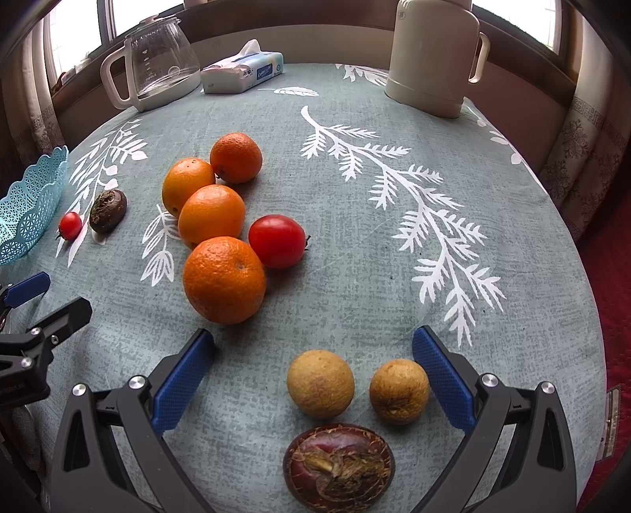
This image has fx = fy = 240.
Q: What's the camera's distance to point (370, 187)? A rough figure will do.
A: 16 cm
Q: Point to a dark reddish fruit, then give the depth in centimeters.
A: (338, 467), 6 cm
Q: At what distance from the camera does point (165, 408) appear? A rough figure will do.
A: 6 cm
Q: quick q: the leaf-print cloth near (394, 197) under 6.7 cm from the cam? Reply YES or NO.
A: NO
